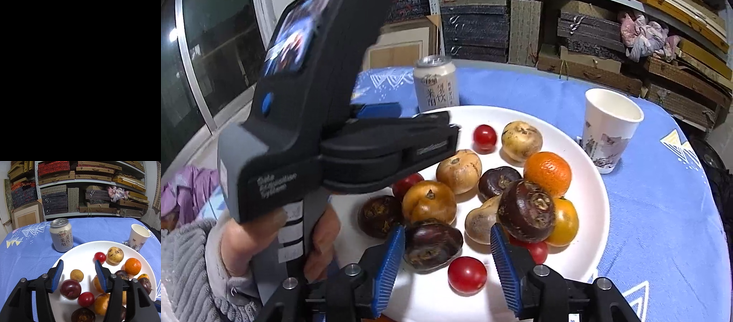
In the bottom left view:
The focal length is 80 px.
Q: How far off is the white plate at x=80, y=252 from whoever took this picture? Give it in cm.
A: 19cm
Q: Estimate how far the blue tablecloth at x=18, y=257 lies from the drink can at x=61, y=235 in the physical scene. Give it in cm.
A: 20cm
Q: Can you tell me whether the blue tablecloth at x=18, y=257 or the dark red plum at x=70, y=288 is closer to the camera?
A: The dark red plum
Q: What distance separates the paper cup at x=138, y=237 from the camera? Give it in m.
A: 0.17m
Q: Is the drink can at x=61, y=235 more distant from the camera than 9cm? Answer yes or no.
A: Yes
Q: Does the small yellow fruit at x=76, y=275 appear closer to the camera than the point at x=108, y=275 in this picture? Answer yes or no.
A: No
